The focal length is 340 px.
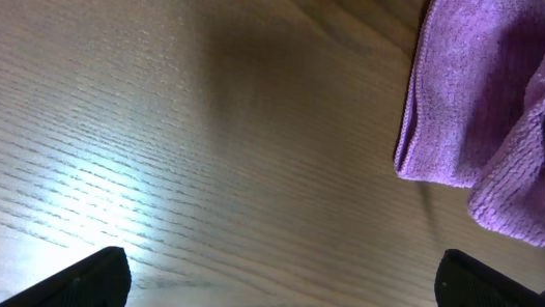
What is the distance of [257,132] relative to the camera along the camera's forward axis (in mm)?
218

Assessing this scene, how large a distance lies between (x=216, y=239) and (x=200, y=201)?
0.028 meters

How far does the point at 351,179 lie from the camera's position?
23.9cm

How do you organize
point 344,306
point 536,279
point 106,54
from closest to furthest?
point 106,54, point 344,306, point 536,279

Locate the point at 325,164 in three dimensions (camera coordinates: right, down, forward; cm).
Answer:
(3.7, 0.7, 23.2)

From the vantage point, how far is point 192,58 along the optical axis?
200mm

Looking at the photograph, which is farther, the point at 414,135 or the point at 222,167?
the point at 414,135

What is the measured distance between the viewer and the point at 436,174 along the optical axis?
247 millimetres

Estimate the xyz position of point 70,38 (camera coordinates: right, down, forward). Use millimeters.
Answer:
(-111, -63, 185)

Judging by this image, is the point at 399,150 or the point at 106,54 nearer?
the point at 106,54

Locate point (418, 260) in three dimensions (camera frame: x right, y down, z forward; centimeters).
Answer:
(11.5, 8.5, 26.5)

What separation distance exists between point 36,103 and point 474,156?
0.287 m

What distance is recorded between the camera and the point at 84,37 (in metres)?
0.187

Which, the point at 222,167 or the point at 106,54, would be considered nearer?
the point at 106,54

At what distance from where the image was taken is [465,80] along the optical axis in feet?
0.777

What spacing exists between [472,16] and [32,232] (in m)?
0.318

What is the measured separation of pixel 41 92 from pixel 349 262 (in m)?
0.228

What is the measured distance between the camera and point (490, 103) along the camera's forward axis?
24.2 cm

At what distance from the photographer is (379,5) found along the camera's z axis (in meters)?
0.218

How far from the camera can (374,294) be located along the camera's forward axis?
26.2 cm

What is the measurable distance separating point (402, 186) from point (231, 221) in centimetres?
12.7

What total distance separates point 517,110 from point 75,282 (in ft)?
0.939

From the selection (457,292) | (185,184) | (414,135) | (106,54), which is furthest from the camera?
(414,135)
